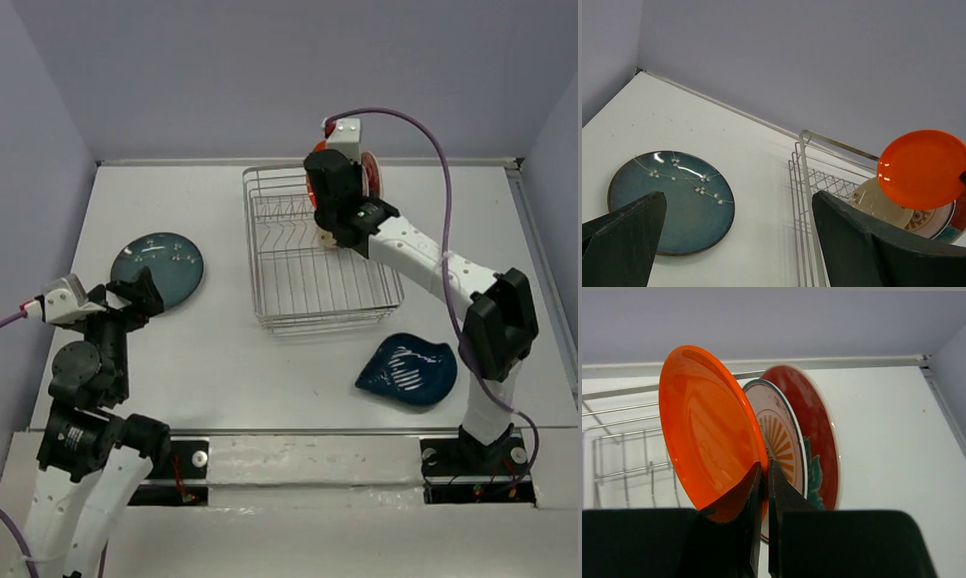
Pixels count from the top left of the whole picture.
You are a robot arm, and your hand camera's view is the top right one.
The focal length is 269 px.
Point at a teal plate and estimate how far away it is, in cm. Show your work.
Position in the image: (672, 201)
Edge pixels: (628, 161), (720, 240)
Size in the image = √((720 − 628)² + (240 − 161)²) = 121 px
Real size ≈ 20.9 cm
Distance from the camera = focal length × real size ÷ size in the image = 269 × 20.9 ÷ 121 = 46.5 cm
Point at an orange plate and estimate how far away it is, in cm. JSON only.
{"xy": [922, 168], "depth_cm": 47.9}
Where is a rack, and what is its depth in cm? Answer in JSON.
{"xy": [816, 183], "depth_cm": 65.0}
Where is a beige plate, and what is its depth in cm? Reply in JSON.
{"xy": [877, 203], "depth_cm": 59.4}
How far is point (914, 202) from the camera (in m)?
0.470
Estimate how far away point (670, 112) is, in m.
0.619
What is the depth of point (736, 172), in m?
0.580
